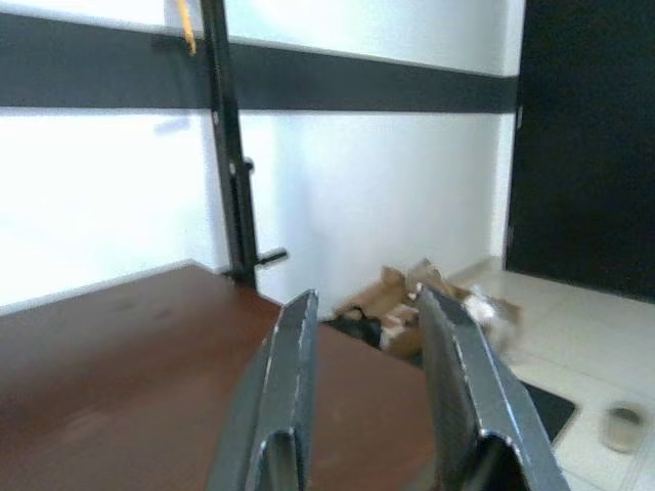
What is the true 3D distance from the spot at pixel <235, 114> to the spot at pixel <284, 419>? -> 101.4 cm.
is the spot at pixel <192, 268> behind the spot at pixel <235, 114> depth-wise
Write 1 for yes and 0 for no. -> 0
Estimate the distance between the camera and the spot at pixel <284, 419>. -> 6.6 cm.
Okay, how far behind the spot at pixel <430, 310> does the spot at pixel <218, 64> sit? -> 83.7 cm.
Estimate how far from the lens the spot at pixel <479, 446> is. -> 6.7 cm.
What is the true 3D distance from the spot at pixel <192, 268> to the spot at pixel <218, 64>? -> 47.3 cm.
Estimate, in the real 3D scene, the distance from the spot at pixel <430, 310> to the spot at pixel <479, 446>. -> 3.9 cm.
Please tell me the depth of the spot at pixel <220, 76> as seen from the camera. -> 94.4 cm.
